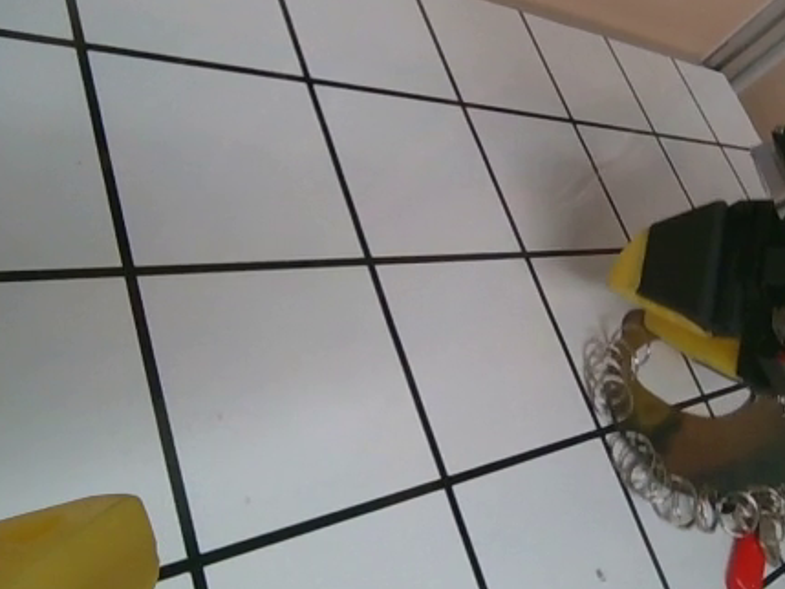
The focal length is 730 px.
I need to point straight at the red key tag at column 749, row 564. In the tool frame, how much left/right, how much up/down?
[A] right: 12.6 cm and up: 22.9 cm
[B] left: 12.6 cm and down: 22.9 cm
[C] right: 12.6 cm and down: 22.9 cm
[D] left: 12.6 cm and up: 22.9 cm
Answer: [C]
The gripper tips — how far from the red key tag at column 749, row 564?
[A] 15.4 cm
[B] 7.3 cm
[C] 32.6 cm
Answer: [C]
